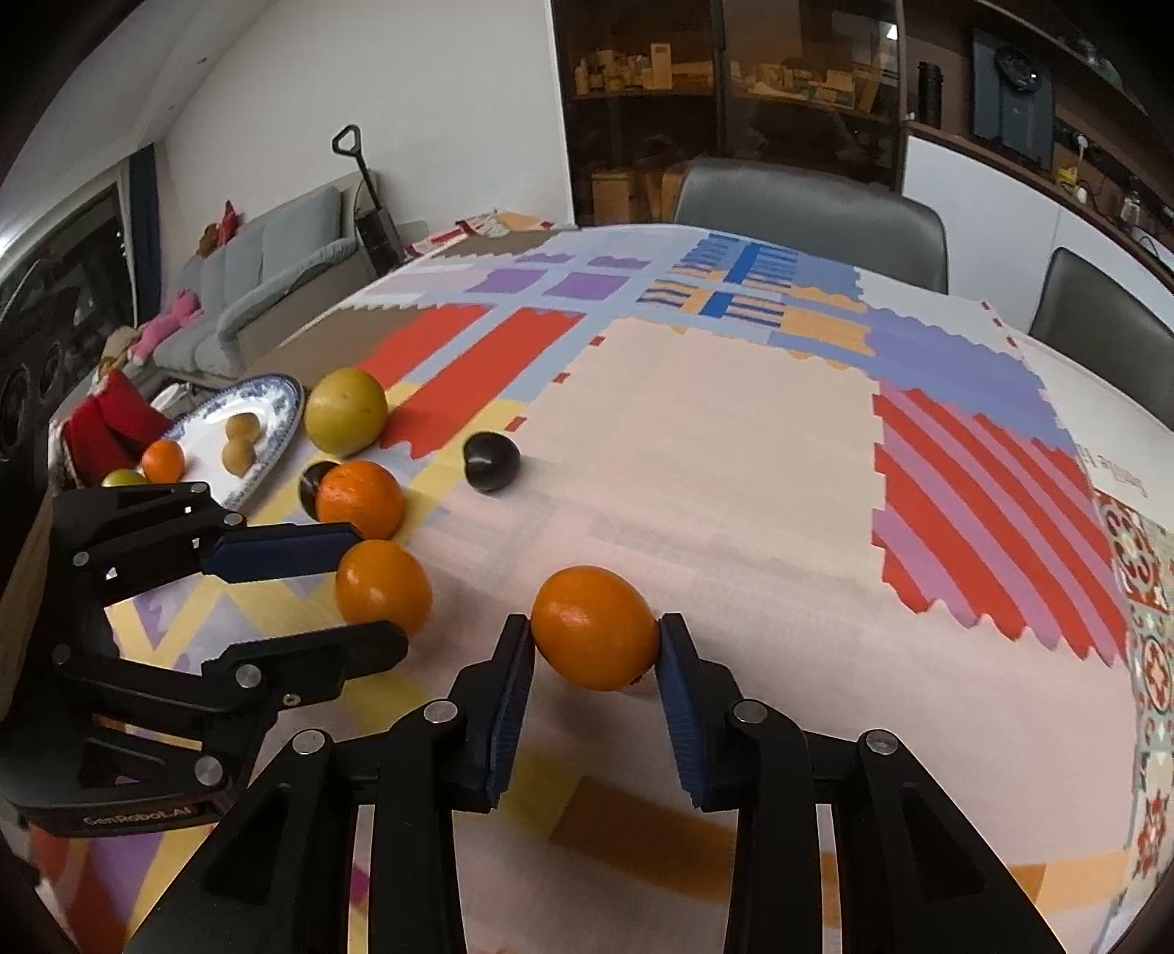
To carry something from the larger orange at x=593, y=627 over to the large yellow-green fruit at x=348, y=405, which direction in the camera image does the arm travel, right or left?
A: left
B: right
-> A
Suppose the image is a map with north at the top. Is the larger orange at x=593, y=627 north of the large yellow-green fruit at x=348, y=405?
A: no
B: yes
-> A
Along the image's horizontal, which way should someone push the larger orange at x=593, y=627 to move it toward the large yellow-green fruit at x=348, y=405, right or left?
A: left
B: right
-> A
